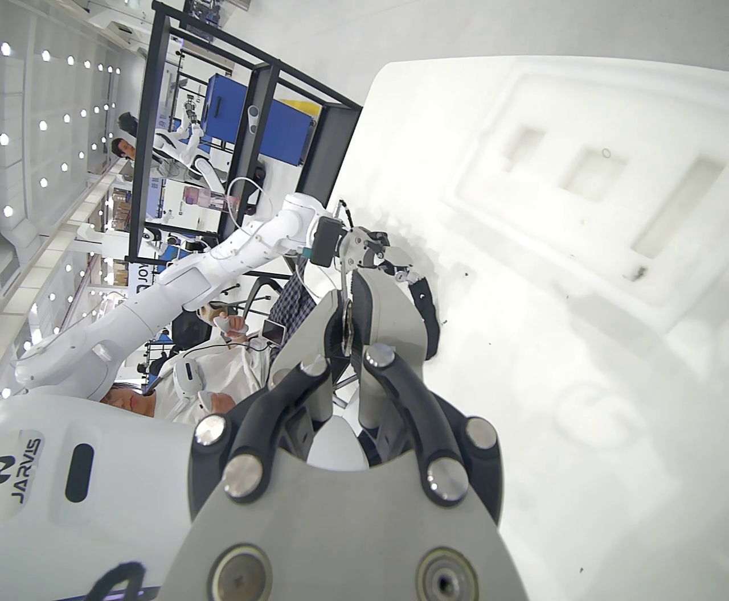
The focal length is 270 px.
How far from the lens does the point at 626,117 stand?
0.249 metres

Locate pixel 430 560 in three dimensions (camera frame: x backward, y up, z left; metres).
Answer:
(-0.045, -0.048, -0.013)

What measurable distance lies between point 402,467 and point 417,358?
0.151ft

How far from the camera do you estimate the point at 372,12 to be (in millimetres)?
1685

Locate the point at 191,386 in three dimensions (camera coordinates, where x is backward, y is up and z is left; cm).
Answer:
(-85.2, -30.9, 53.1)

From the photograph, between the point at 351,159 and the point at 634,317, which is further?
the point at 351,159

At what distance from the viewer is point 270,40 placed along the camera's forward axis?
3530mm

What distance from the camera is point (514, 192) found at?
33.8cm

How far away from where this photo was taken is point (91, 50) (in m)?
3.795

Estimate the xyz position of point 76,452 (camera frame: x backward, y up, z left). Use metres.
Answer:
(-0.296, -0.197, 0.338)

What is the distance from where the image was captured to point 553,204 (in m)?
0.302

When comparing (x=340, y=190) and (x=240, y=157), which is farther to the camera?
(x=240, y=157)

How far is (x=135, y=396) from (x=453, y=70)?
1205 millimetres

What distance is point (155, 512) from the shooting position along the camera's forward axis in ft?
0.975

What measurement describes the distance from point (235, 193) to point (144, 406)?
0.854 m

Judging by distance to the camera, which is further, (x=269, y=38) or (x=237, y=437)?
(x=269, y=38)

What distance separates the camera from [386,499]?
5.3cm

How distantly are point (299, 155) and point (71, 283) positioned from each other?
5390 mm

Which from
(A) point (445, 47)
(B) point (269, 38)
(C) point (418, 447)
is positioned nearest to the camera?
(C) point (418, 447)

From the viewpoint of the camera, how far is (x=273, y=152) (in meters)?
2.072

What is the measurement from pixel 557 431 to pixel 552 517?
104mm

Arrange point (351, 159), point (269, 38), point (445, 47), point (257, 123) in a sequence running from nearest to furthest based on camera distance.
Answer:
point (351, 159), point (257, 123), point (445, 47), point (269, 38)

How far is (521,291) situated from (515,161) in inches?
6.66
